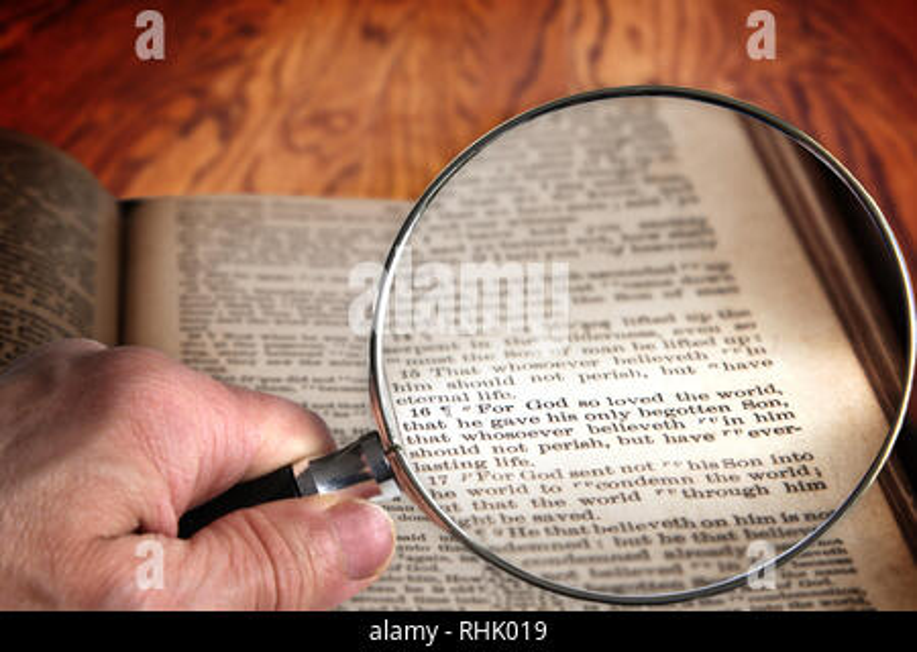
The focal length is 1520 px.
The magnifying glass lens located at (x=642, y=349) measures 10.1 centimeters across.
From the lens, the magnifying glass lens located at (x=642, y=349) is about 29.4 centimeters away.
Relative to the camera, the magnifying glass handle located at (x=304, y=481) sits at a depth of 26.7 centimeters.
